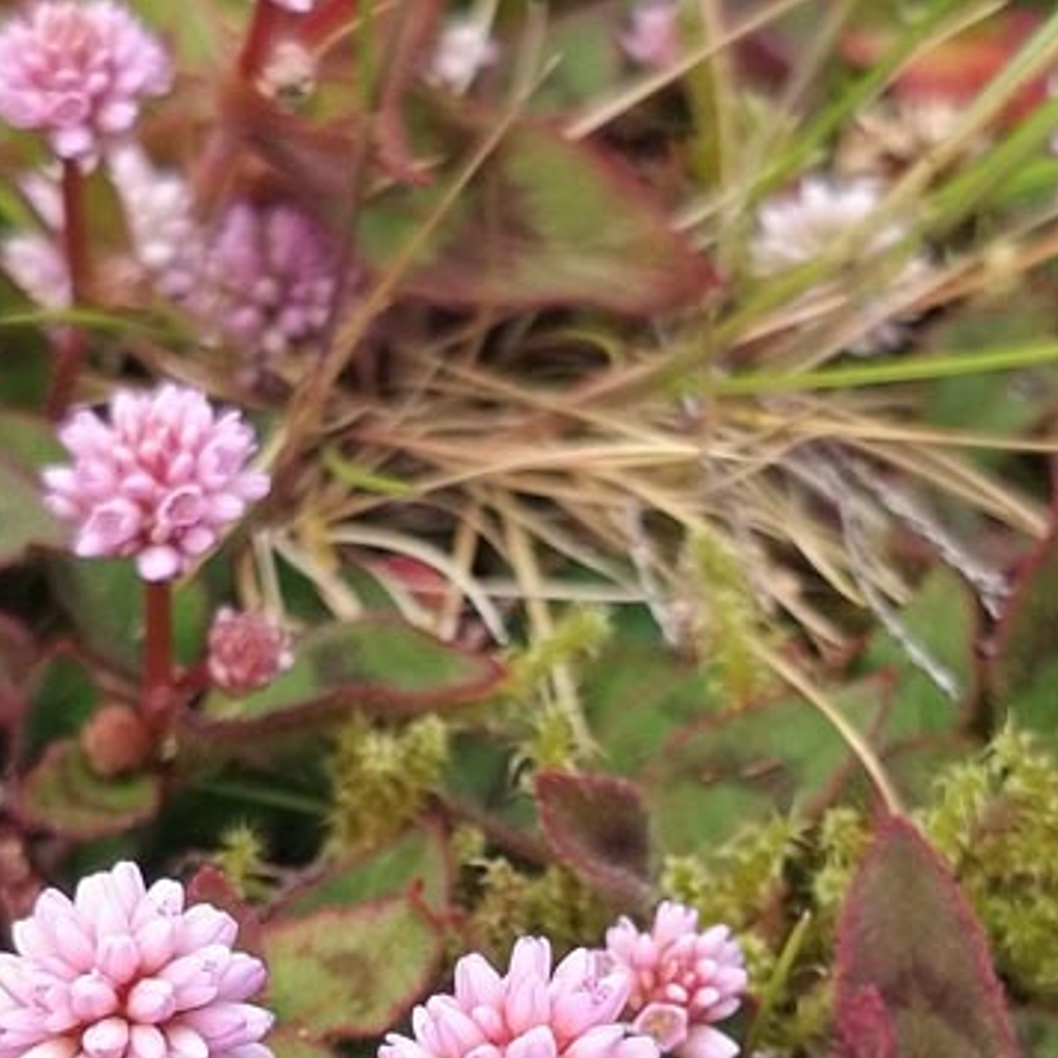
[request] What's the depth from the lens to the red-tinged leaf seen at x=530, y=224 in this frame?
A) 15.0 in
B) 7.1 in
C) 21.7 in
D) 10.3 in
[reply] B
